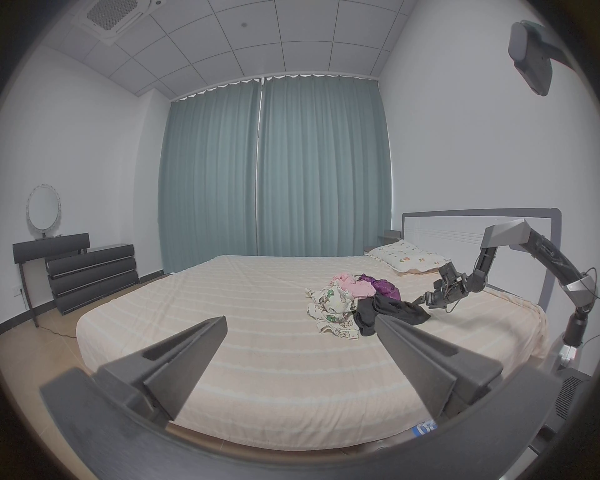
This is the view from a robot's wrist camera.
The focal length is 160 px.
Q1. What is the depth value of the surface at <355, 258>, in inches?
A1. I'd estimate 59.8 in.

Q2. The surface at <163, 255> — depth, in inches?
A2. 82.9 in or so.

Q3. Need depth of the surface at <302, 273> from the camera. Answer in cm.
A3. Estimated at 110.6 cm.

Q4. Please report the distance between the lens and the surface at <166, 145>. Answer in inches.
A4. Looks like 73.9 in.

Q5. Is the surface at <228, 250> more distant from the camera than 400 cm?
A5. no

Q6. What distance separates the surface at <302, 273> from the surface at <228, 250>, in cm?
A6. Around 133.4 cm, point to point.

